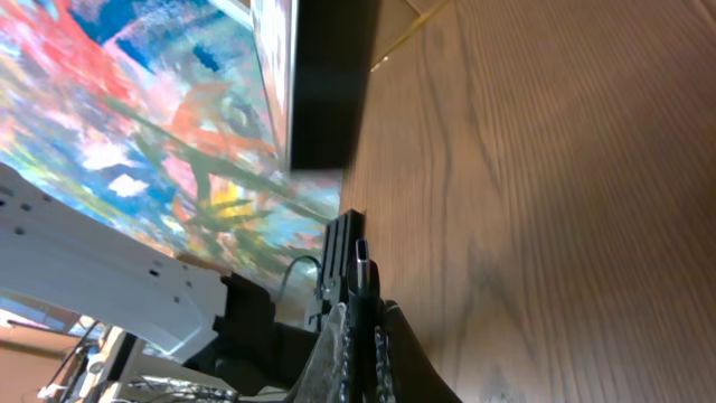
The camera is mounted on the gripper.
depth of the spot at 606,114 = 29.3 cm
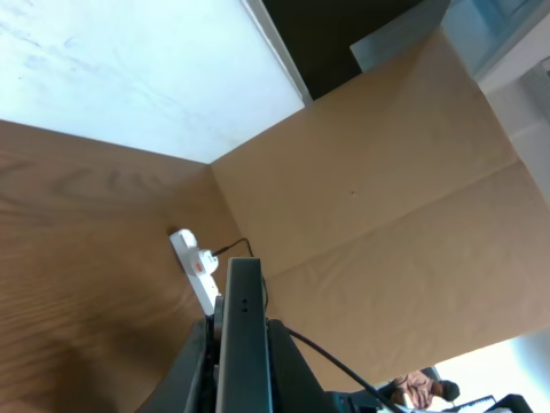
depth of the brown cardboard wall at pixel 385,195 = 107.4 cm
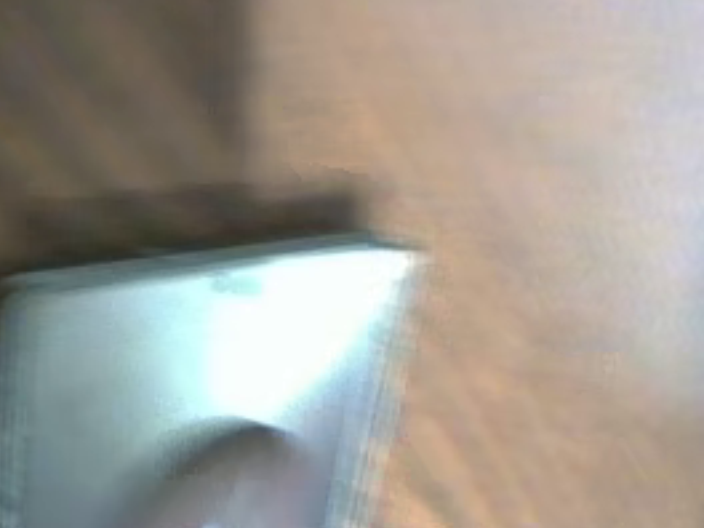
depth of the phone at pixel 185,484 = 14.8 cm
